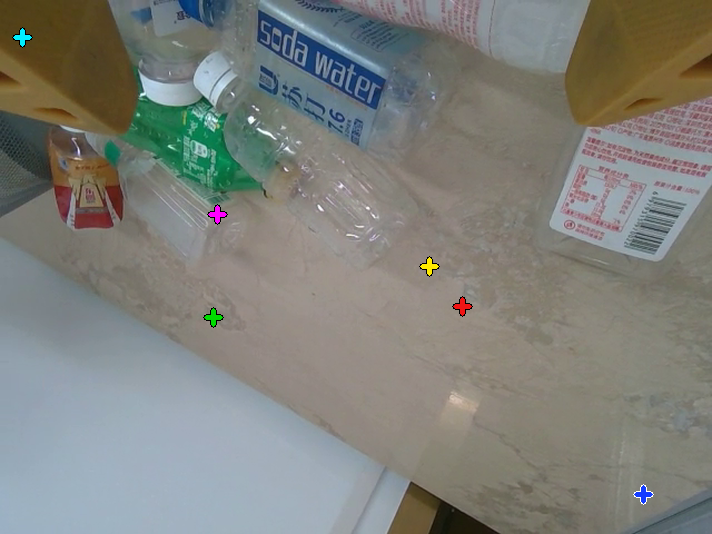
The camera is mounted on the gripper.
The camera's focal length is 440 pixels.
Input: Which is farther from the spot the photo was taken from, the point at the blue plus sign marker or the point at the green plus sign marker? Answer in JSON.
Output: {"value": "point at the green plus sign marker"}
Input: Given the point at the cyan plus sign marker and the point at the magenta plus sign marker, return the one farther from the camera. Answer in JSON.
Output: {"value": "point at the magenta plus sign marker"}
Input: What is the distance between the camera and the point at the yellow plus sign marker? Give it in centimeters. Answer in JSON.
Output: {"value_cm": 32.9}
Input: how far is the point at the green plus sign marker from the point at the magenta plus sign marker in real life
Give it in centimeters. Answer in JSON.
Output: {"value_cm": 25.2}
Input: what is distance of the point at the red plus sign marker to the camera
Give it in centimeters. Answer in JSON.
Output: {"value_cm": 33.7}
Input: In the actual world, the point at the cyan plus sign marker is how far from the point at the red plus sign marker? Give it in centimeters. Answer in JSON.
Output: {"value_cm": 31.0}
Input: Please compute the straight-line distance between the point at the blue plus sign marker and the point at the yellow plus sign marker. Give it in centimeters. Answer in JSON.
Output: {"value_cm": 27.1}
